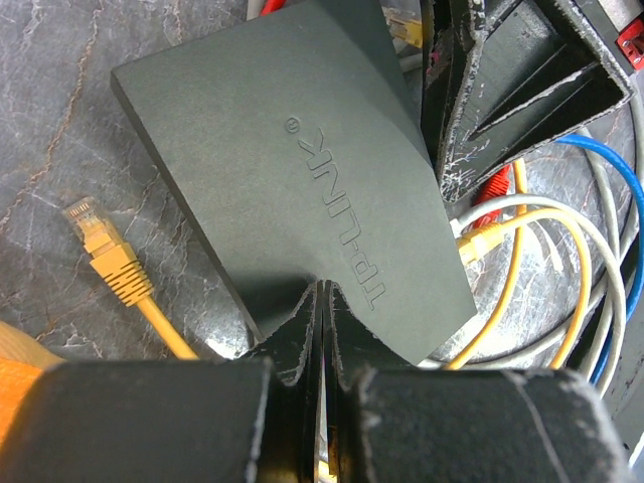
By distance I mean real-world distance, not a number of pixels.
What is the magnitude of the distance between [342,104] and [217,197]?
0.058 m

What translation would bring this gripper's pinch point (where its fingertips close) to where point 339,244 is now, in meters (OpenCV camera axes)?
(0.006, -0.018, 0.005)

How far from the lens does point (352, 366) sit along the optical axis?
0.252 ft

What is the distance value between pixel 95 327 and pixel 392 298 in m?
0.124

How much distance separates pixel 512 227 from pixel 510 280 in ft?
0.147

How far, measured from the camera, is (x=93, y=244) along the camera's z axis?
145 mm

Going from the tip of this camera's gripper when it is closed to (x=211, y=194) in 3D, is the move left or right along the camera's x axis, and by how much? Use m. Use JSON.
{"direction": "left", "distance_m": 0.037}

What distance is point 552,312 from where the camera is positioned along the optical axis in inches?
10.72

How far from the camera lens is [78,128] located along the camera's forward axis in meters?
0.149

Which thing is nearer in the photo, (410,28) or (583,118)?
(583,118)

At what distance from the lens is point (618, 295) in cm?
27.8

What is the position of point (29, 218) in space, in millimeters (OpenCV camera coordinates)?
(-112, -9, 146)

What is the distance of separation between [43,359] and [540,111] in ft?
0.661

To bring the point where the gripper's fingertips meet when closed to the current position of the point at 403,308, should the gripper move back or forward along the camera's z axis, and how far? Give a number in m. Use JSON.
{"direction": "forward", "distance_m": 0.024}

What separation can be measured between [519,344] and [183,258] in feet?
0.726

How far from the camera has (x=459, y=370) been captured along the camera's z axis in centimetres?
3.4

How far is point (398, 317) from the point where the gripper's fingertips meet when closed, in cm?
4.3

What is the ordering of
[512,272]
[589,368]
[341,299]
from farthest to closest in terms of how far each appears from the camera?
[589,368], [512,272], [341,299]

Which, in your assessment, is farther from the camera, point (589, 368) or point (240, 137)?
point (589, 368)

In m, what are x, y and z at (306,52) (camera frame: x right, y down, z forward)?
(-0.008, -0.067, 0.139)

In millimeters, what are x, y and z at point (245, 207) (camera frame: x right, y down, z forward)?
(-29, -12, 137)

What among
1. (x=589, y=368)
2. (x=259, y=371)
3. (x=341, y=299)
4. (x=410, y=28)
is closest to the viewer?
(x=259, y=371)

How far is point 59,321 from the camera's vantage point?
0.155 meters

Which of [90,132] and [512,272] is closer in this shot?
[90,132]

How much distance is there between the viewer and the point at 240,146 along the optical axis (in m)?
0.134

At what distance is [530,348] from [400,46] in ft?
0.690

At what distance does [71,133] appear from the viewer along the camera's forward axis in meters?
0.148
